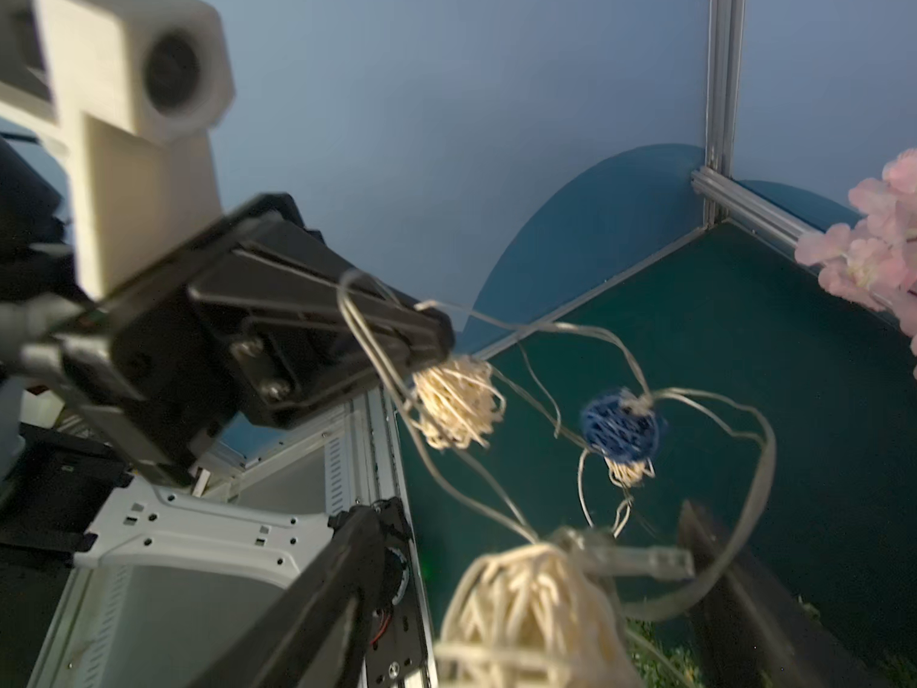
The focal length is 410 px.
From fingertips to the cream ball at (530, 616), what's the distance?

2.1 cm in a straight line.

